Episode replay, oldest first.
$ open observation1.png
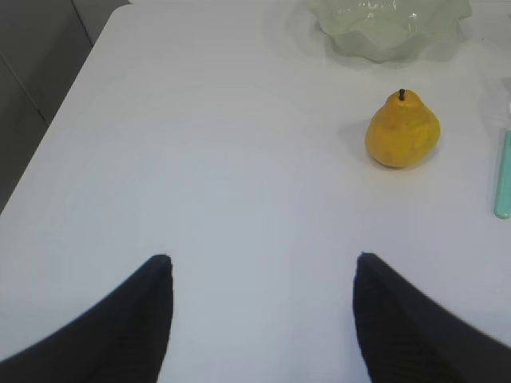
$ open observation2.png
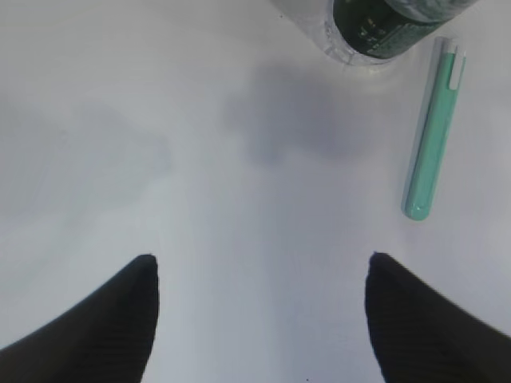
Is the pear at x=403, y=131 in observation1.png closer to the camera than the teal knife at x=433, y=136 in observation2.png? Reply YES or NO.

NO

